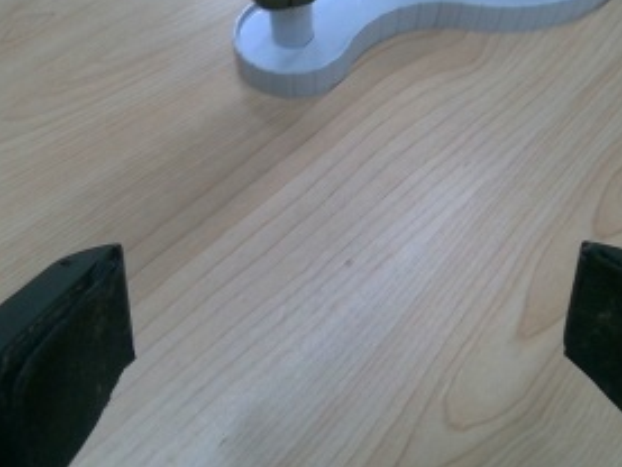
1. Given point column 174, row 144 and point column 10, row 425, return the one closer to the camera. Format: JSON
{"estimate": "point column 10, row 425"}
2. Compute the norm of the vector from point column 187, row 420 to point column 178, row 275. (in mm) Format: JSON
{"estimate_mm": 56}
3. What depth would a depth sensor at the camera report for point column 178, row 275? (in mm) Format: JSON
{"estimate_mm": 193}
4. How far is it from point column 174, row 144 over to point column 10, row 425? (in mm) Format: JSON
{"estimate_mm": 177}
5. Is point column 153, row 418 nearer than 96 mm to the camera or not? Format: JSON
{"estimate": false}
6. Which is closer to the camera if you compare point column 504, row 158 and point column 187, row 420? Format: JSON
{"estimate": "point column 187, row 420"}
